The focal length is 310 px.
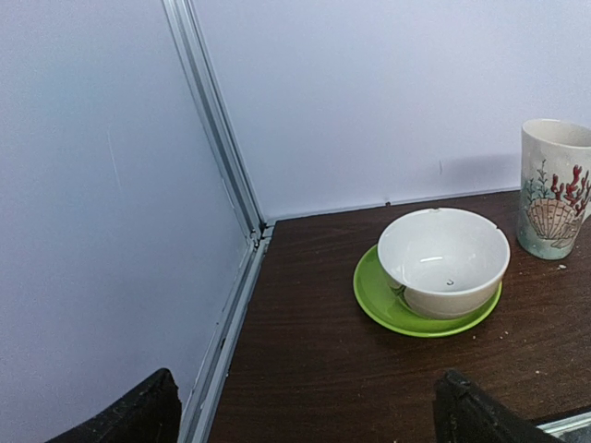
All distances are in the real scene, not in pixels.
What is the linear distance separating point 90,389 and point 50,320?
2.40 inches

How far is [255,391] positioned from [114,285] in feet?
0.501

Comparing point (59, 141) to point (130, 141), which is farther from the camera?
point (130, 141)

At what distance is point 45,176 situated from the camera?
0.548 ft

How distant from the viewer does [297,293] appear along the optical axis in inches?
13.59

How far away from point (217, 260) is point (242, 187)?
13.3cm

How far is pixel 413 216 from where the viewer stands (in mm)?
293

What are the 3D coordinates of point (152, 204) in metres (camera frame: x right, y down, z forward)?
(-0.153, -0.027, 0.291)

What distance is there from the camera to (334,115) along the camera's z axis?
1.381 ft

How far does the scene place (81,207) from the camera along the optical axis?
20.1 cm

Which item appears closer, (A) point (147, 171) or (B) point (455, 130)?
(A) point (147, 171)

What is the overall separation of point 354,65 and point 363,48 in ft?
0.093

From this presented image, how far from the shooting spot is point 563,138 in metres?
0.249

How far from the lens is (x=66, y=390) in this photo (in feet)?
0.499

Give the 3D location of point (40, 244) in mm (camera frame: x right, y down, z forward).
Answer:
(-178, 9, 159)

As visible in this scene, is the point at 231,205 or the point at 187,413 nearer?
the point at 187,413

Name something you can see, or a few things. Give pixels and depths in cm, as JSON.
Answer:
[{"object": "shell-printed mug", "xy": [554, 189], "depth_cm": 23.1}, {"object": "green saucer", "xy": [397, 314], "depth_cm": 27.1}]

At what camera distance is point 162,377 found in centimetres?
8.6
